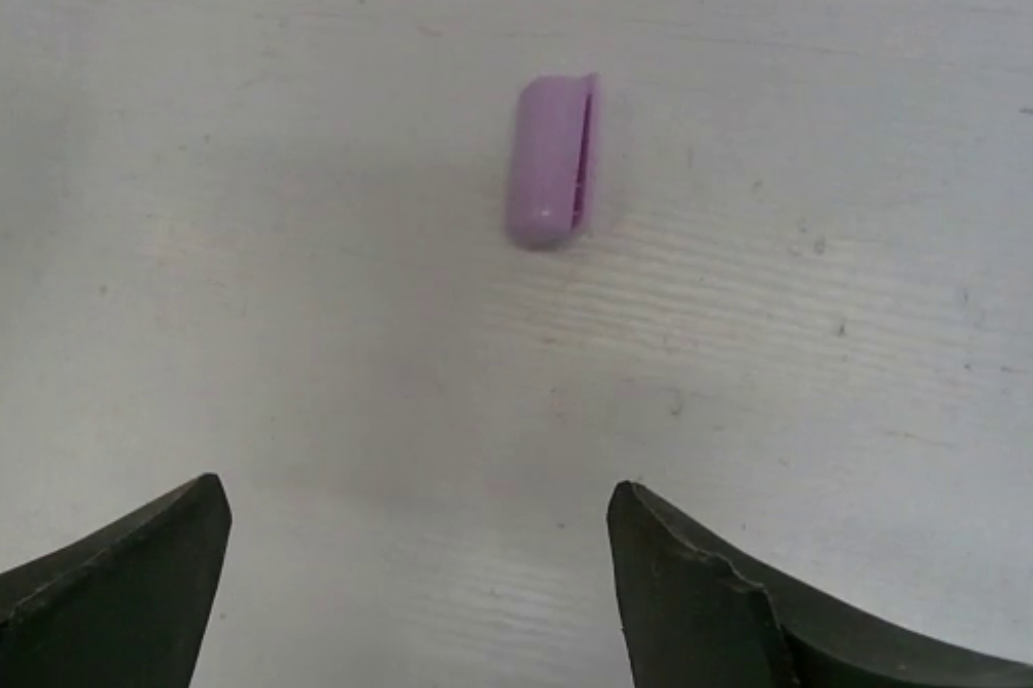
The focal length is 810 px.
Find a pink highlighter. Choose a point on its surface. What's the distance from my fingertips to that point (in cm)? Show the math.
Where the fingertips would meet: pixel (416, 500), depth ~ 14.9 cm
Pink highlighter: pixel (557, 105), depth ~ 20.5 cm
Forward = object depth - fingertip depth = 20.5 - 14.9 = 5.6 cm
Right of the fingertips ~ 3.4 cm
Down from the fingertips ~ -9.4 cm
Distance = sqrt(forward**2 + right**2 + down**2) = sqrt(5.6**2 + 3.4**2 + (-9.4)**2) = 11.5 cm
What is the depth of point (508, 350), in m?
0.23
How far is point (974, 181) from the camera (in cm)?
20.1
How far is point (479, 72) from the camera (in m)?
0.23
